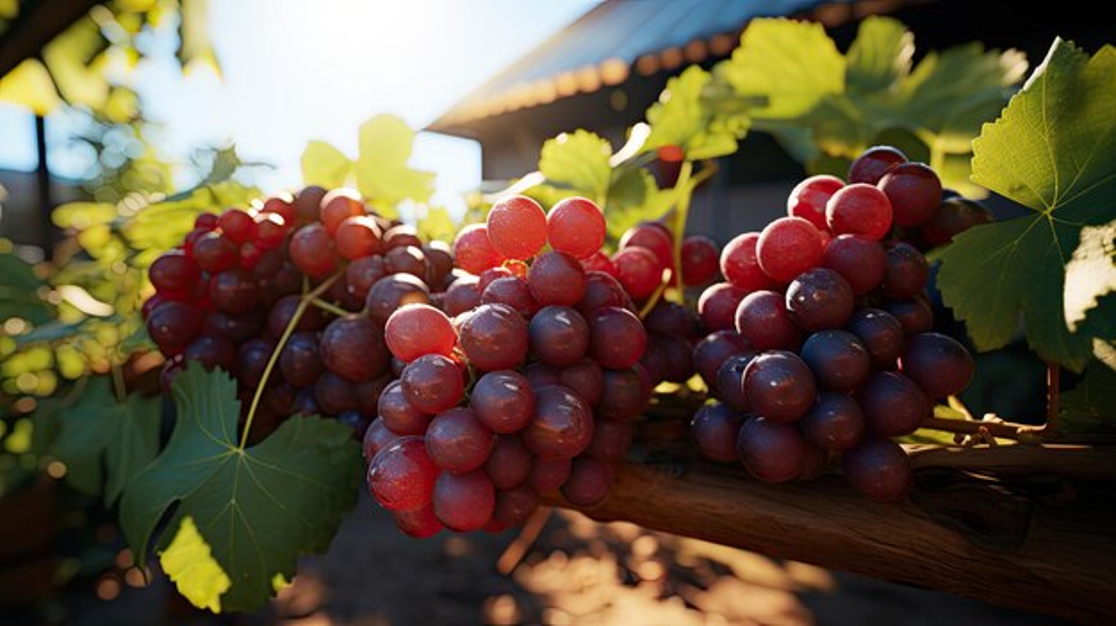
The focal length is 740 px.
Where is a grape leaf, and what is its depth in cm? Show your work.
Position in the image: (1059, 197)
Opposite edges: (1006, 343), (1074, 47)
Apparent span = sqrt((1074 - 1006)**2 + (343 - 47)**2) = 304 px
Physical span ~ 8.8 cm
Depth = focal length * physical span / apparent span = 740 * 8.8 / 304 = 21.4 cm
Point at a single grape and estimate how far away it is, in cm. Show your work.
Position in the image: (936, 364)
Opposite edges: (904, 346), (968, 380)
Apparent span = sqrt((968 - 904)**2 + (380 - 346)**2) = 72 px
Physical span ~ 2.2 cm
Depth = focal length * physical span / apparent span = 740 * 2.2 / 72 = 22.6 cm
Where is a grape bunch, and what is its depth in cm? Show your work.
Position in the image: (831, 329)
Opposite edges: (771, 478), (902, 157)
Apparent span = sqrt((902 - 771)**2 + (478 - 157)**2) = 347 px
Physical span ~ 10.7 cm
Depth = focal length * physical span / apparent span = 740 * 10.7 / 347 = 22.8 cm
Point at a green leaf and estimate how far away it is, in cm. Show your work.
Position in the image: (241, 491)
Opposite edges: (123, 496), (357, 487)
Apparent span = sqrt((357 - 123)**2 + (496 - 487)**2) = 234 px
Physical span ~ 8.4 cm
Depth = focal length * physical span / apparent span = 740 * 8.4 / 234 = 26.6 cm
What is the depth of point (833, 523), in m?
0.228
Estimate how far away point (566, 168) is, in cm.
33.9
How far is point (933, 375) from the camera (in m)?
0.221
